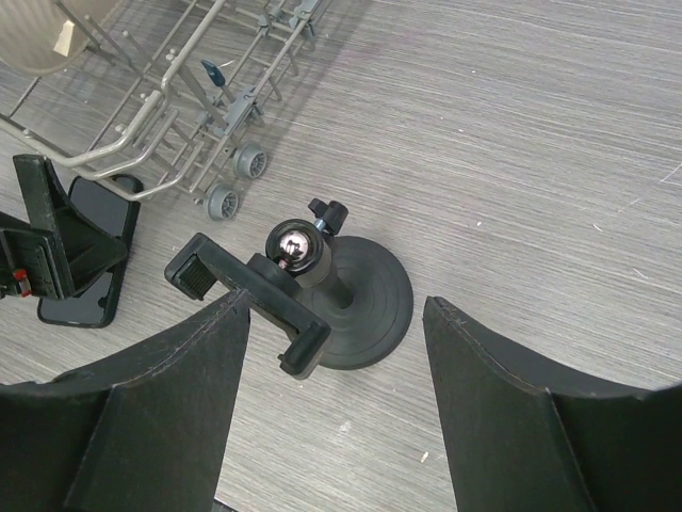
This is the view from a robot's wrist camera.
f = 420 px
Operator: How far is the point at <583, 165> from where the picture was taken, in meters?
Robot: I'd say 0.359 meters.
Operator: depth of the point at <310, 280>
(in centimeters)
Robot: It's roughly 19.7 centimeters from the lens.
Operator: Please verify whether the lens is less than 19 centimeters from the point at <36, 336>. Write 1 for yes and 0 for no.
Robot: 0
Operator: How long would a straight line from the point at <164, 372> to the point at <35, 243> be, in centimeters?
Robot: About 26.4 centimeters, straight-line.
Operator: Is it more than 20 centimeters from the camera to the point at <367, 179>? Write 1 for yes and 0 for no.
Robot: 1
